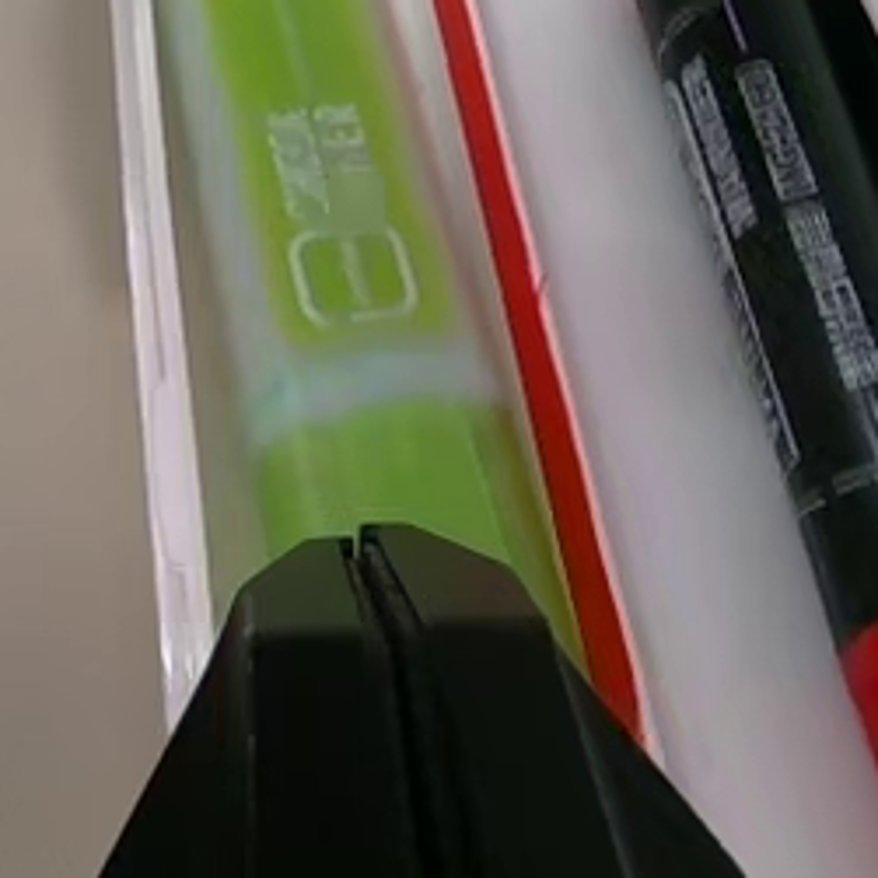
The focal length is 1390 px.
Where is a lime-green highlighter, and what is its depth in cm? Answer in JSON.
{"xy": [379, 421], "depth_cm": 13.2}
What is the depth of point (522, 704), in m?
0.07
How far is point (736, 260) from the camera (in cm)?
15.0
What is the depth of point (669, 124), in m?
0.17
